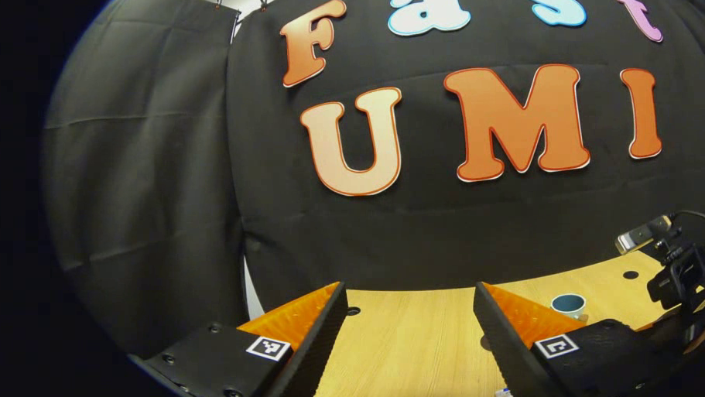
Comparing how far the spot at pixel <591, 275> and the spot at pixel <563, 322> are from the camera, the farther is the spot at pixel <591, 275>.
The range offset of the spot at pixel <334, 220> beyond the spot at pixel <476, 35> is 10.9 inches.
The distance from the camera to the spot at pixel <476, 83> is 17.9 inches.
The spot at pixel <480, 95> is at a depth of 18.0 inches.
